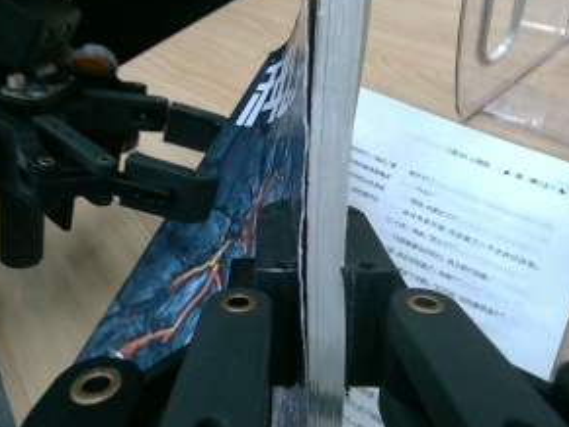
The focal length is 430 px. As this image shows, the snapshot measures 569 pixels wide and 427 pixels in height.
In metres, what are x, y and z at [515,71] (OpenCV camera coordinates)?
(0.170, -0.104, 0.315)

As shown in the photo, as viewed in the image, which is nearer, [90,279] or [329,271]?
[329,271]

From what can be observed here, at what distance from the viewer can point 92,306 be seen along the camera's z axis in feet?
0.844

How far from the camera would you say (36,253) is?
9.72 inches

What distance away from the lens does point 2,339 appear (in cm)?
25.7

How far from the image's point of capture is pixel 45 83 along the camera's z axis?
19.6 cm

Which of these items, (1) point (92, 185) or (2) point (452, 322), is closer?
(2) point (452, 322)

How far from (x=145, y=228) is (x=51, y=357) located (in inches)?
3.82

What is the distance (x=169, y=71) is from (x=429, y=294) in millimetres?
431

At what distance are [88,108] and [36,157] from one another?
2.70 inches

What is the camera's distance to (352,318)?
0.078m

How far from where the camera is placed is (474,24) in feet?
0.784

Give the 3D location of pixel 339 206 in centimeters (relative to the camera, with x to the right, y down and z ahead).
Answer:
(0.9, -0.1, 7.2)

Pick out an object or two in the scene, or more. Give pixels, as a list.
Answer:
- white printed page (466, 230)

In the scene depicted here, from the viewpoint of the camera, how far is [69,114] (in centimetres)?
20.9

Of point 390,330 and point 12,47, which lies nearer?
point 390,330

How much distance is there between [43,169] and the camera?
15.5 centimetres

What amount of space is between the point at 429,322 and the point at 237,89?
0.352 meters
